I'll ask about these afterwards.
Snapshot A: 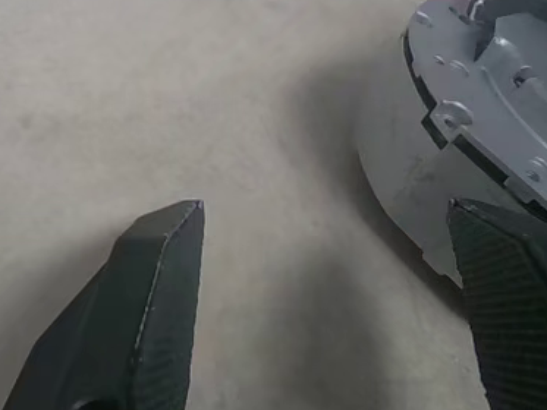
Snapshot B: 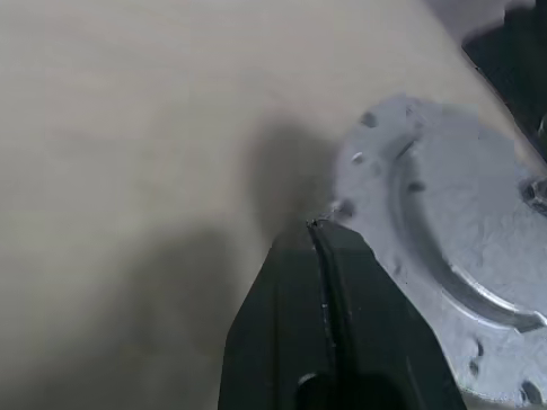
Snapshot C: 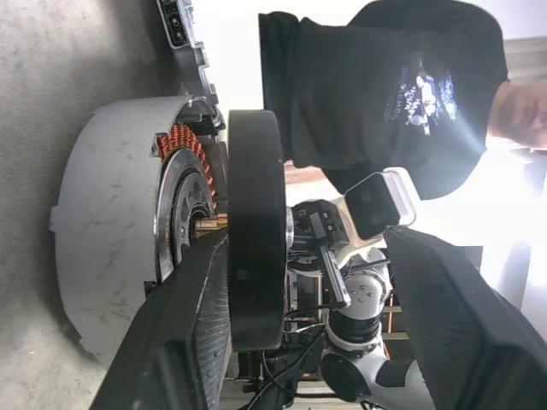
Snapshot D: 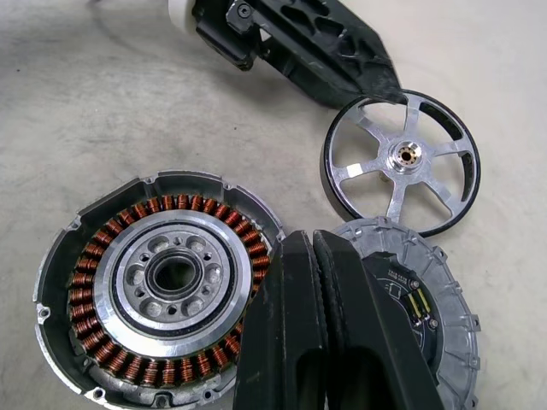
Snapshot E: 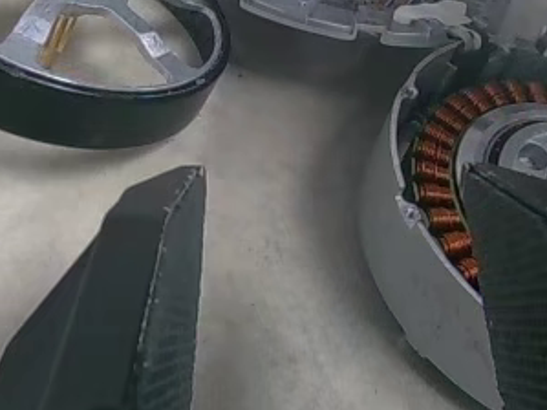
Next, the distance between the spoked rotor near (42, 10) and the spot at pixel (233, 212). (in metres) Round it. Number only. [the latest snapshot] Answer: 0.06
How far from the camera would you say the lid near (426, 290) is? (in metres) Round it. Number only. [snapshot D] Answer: 0.14
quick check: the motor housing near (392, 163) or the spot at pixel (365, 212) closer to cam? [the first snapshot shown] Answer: motor housing near (392, 163)
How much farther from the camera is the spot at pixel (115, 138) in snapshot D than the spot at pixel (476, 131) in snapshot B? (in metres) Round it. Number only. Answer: 0.03
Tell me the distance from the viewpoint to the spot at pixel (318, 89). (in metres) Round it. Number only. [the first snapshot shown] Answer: 0.16
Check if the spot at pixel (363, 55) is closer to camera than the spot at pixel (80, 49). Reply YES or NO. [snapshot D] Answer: YES
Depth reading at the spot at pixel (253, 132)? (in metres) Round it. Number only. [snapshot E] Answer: 0.17
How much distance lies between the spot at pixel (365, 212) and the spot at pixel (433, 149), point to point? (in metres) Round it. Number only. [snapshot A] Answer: 0.03
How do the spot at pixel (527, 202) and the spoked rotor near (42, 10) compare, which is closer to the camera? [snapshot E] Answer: spot at pixel (527, 202)
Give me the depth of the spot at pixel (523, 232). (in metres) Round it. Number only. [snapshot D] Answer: 0.18
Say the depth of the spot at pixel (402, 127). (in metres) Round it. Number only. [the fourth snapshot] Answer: 0.21
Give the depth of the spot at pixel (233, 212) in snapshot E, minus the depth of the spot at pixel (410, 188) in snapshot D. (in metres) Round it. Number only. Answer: -0.03
